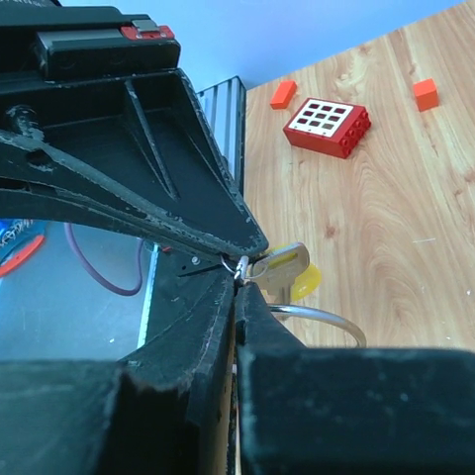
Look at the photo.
If a marble started at the red block at (326, 125) and rolled straight toward the left edge of the photo, would it cross the photo's centre line?
yes

To drag a selection box from the center of the pale yellow tag at (308, 283) to the center of the red block at (326, 125) in top-origin pixel coordinates, would the y displacement be positive or negative?
negative

Treating the picture as a map oriented with south at the top, which is further south: the pale yellow tag at (308, 283) or the red block at (326, 125)?
the red block

Which side of the red block at (326, 125) would you tap to send it away from the middle of the picture, right or left?
left

